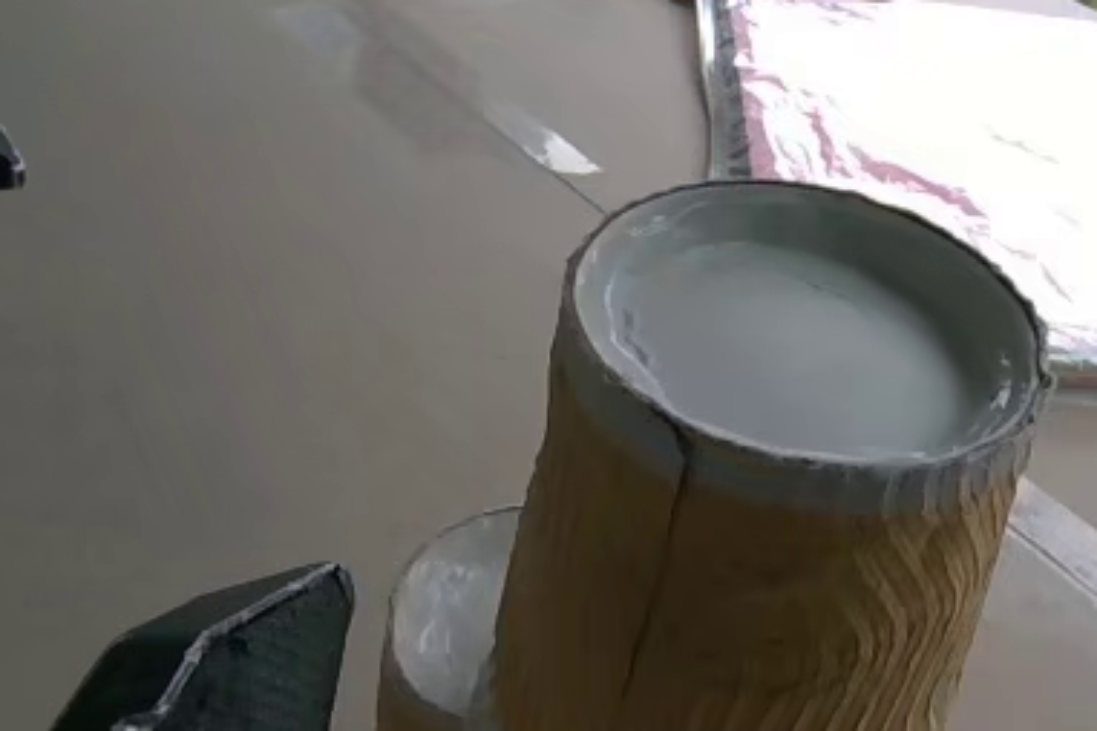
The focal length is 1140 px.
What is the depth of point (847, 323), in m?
0.12
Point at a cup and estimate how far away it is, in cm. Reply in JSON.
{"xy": [798, 381], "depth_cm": 11.4}
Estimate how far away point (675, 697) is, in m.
0.12
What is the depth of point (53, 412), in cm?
32.0
